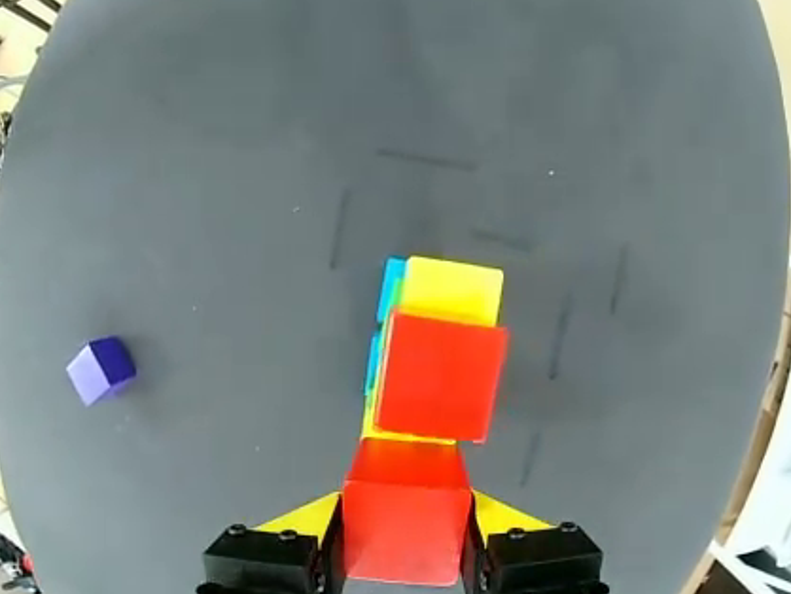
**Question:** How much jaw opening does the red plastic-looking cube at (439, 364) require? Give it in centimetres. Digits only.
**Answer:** 2.9

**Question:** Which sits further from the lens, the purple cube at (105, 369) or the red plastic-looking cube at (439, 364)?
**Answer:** purple cube

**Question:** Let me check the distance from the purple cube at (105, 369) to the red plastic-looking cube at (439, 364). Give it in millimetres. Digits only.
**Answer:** 204

